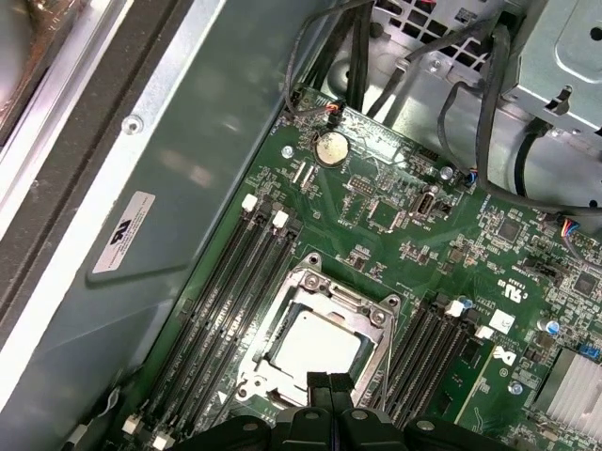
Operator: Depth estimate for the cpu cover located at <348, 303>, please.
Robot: Around 22.6 cm
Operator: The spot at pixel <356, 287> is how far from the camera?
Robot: Around 23.3 cm
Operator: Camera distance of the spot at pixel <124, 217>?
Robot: Around 11.9 cm
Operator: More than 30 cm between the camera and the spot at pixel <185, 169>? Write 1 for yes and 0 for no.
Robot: 0
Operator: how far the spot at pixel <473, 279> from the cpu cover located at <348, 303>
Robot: Around 8.1 cm
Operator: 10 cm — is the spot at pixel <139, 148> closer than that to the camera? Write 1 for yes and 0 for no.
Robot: 1
